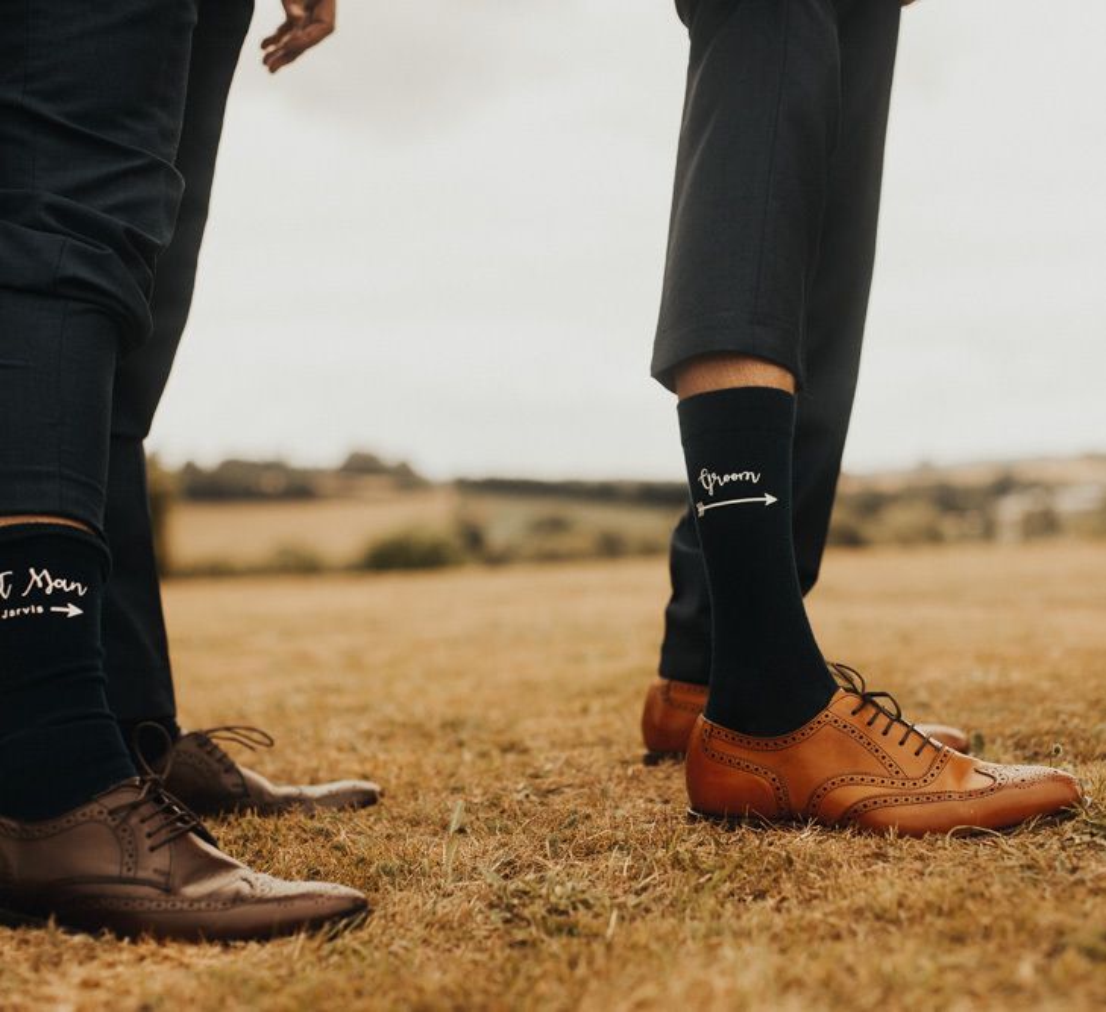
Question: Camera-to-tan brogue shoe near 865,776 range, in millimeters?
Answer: 1143 millimetres

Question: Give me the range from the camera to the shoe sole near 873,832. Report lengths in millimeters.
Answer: 1123 millimetres

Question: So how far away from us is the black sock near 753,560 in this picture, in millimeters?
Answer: 1136 millimetres

